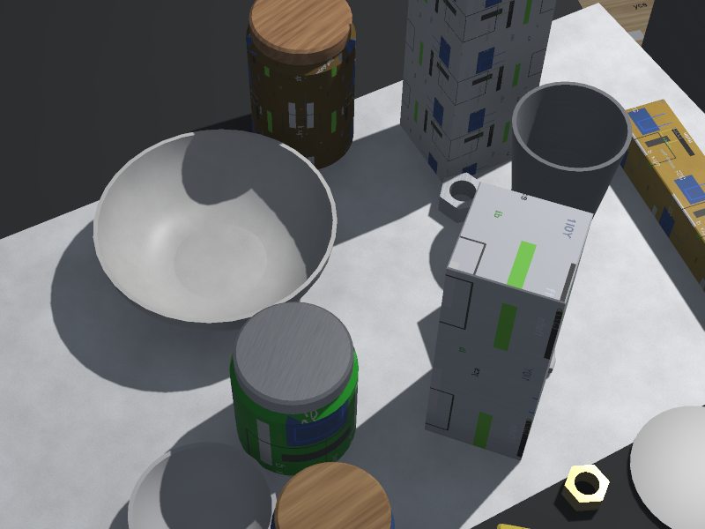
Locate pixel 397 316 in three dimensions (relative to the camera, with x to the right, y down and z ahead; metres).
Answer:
(0.033, 0.038, 0.884)

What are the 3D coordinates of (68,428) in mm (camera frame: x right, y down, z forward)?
(-191, 110, 828)

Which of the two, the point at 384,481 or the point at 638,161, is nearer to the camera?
the point at 384,481

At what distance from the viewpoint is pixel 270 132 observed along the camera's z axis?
3.043 feet

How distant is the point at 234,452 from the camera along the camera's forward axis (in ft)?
2.59

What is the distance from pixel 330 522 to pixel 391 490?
124 millimetres

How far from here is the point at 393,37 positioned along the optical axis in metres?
1.05

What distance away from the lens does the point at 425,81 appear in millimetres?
910

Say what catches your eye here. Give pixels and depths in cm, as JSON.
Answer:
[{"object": "bowl", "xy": [214, 228], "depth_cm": 92.2}, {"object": "cup", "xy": [569, 141], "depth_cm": 90.9}]

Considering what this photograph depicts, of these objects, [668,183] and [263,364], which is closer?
[263,364]

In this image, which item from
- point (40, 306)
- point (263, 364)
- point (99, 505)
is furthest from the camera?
point (40, 306)

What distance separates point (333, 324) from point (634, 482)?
228mm

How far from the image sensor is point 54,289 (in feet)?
2.93

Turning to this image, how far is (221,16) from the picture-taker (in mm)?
1060

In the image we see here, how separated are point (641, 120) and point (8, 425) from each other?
1.694 feet

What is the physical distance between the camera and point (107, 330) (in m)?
0.87

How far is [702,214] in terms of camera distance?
893mm

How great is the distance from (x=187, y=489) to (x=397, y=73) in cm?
40.6
